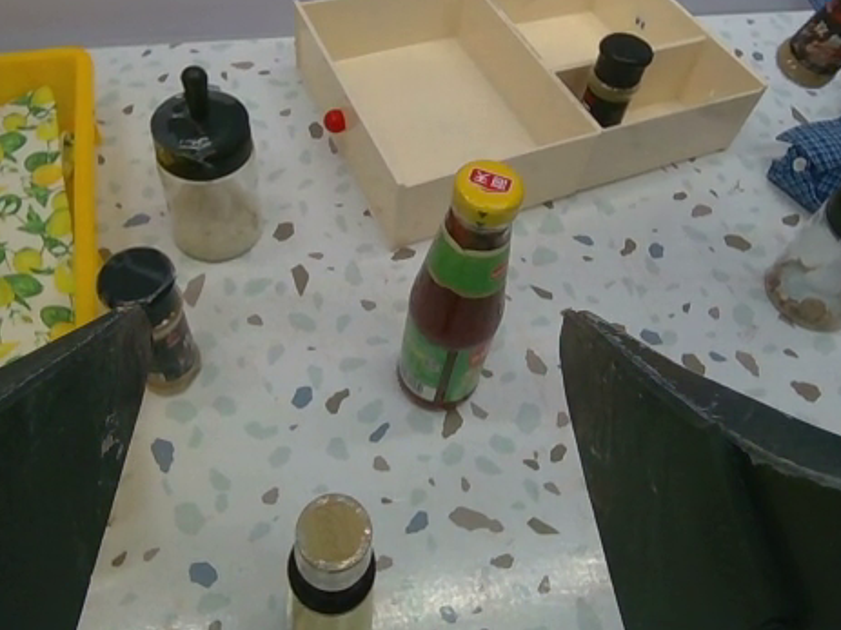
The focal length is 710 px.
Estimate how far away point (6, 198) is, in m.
0.494
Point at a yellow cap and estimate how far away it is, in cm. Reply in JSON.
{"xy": [487, 187], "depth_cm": 32.0}
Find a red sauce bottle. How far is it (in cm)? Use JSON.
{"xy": [460, 285], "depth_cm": 35.3}
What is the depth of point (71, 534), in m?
0.111
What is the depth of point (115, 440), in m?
0.128
